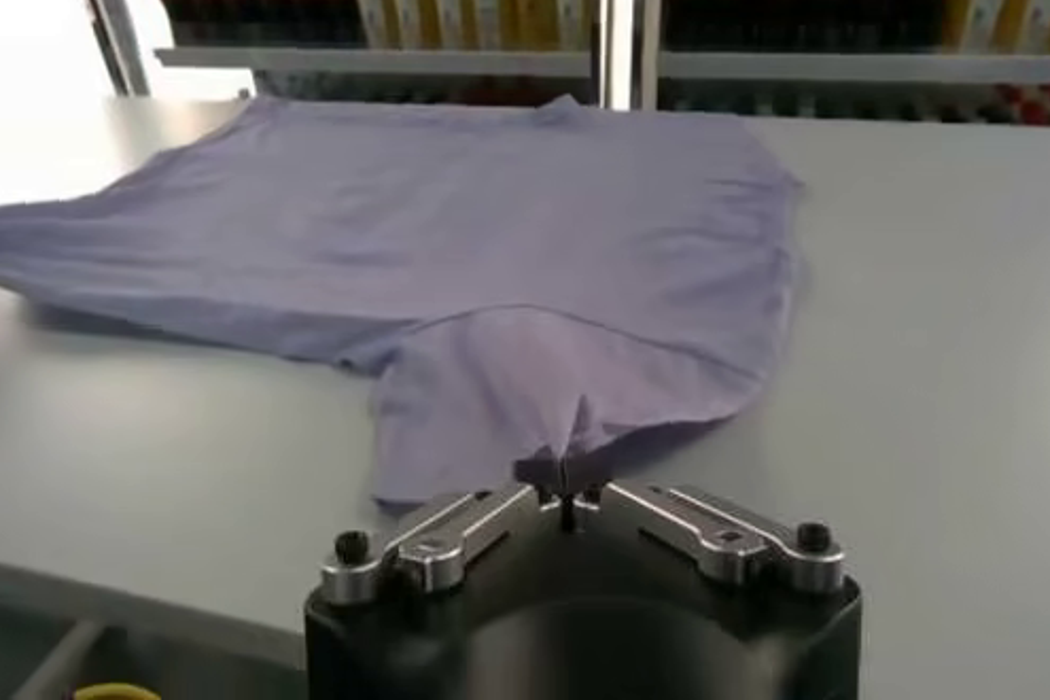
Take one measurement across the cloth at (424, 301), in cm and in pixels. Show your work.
Actual size: about 45.5 cm
Edge pixels: (41, 301), (788, 301)
Size in the image = 788 - 41 = 747 px
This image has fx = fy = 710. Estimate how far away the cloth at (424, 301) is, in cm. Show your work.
Depth = focal length * actual size / size in the image = 710 * 45.5 / 747 = 43.2 cm
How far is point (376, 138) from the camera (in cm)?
67.5
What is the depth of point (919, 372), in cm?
36.1
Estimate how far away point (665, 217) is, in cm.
50.5
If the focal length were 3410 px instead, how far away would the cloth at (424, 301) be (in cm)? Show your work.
Depth = focal length * actual size / size in the image = 3410 * 45.5 / 747 = 207.7 cm
